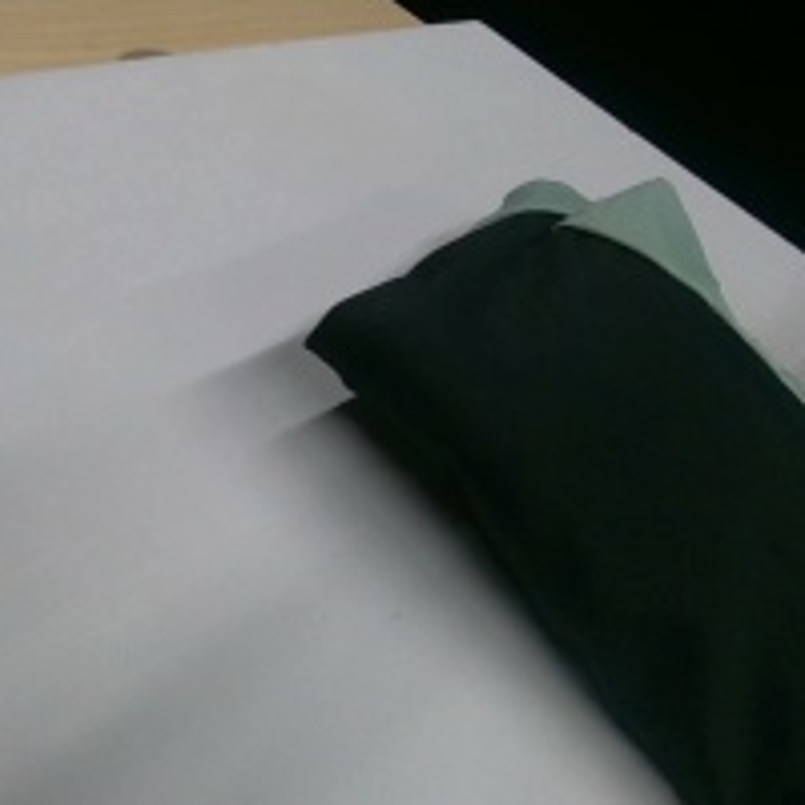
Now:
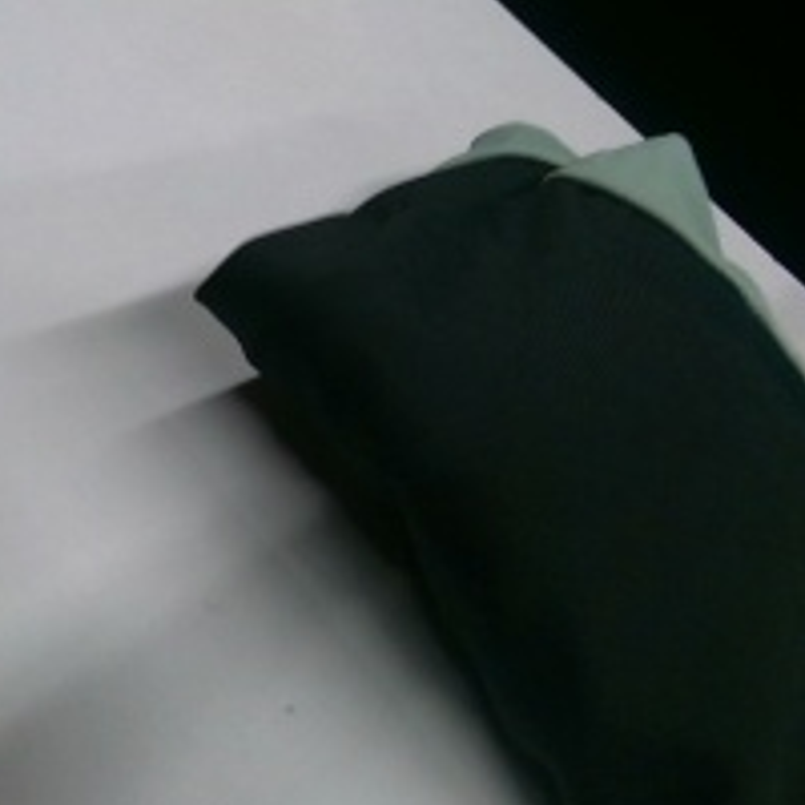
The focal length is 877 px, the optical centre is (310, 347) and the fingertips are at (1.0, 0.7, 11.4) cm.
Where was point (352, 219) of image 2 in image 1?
[408, 279]
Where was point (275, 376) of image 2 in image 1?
[367, 395]
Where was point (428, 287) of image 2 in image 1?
[465, 322]
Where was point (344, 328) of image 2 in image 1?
[408, 355]
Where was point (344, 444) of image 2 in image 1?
[415, 435]
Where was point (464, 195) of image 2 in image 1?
[491, 249]
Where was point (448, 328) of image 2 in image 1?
[480, 348]
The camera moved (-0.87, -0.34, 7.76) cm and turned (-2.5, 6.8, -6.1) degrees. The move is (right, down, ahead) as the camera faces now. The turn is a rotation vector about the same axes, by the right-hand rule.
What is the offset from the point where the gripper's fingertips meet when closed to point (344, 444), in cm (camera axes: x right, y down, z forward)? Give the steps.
Match in image 1: (415, 435)
Lens distortion: small
With the camera's turn undone = (415, 435) rotated by (2.5, -6.8, 6.1) degrees = (303, 401)
Disparity in y = 401 − 444 = -43 px
Pixels from centre = 401 − 347 = 54 px
Depth = (focal length × move down − pixels from centre × move ahead) ÷ disparity = (877 × (-0.34) − 54 × 7.76) ÷ (-43) = (-298.18 − 419.04) ÷ (-43) = -717.22 ÷ (-43) = 16.7 cm
Right of the camera = (x − centre x) × depth ÷ focal length = (344 − 310) × 16.7 ÷ 877 = 0.6 cm
Down from the camera = (y − centre y) × depth ÷ focal length = (444 − 347) × 16.7 ÷ 877 = 1.8 cm
Offset = (right, down, depth) − fingertips = (0.6, 1.8, 16.7) − (1.0, 0.7, 11.4) = (-0.4, 1.1, 5.3) cm
Between the fingers? no
